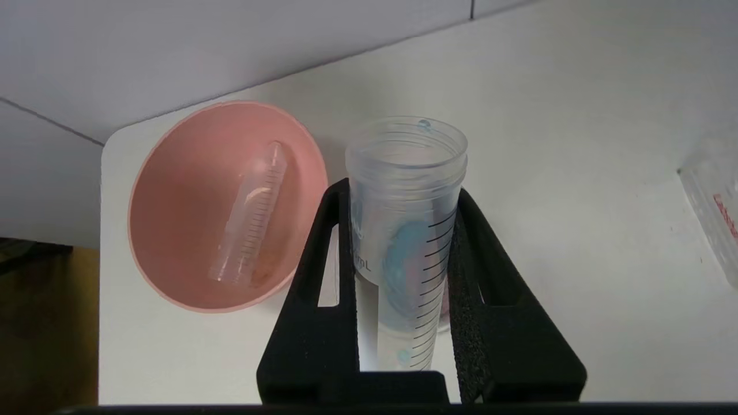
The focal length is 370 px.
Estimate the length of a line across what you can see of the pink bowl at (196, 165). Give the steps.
Real size ≈ 15.0 cm
Opposite edges: (184, 307), (261, 103)
Apparent size = √((261 − 184)² + (307 − 103)²) = 218 px
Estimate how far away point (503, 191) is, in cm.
29.6
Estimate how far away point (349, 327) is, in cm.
7.5
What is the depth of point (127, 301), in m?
0.342
